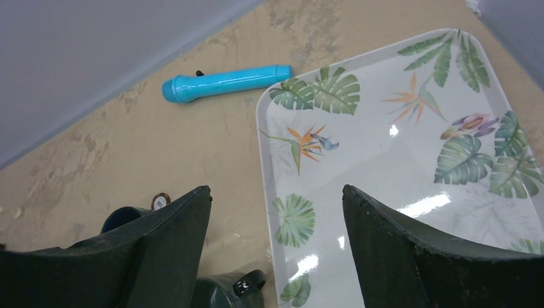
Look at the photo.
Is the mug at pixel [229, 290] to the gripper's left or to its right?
Looks like left.
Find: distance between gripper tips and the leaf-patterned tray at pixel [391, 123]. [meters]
Around 0.268m to the leaf-patterned tray at pixel [391, 123].
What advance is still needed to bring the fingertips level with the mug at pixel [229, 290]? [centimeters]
Something like 2.3cm.
